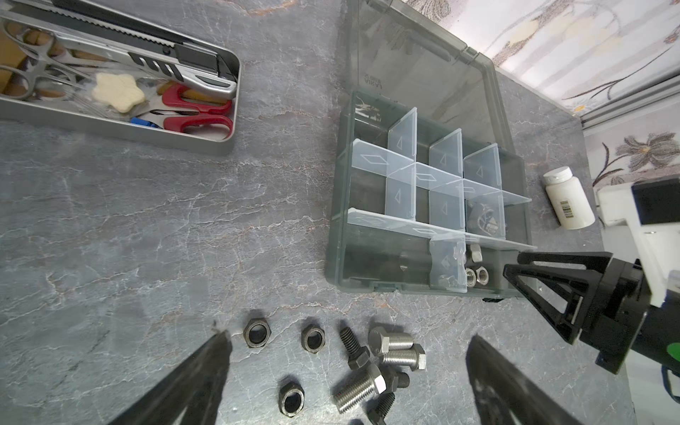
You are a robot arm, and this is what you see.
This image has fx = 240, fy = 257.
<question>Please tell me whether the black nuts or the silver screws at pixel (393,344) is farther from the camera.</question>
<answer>the silver screws</answer>
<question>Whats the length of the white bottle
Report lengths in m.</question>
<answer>0.113 m</answer>
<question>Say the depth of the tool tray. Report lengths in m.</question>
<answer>0.204 m</answer>
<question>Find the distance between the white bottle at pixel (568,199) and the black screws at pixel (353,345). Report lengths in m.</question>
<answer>0.473 m</answer>
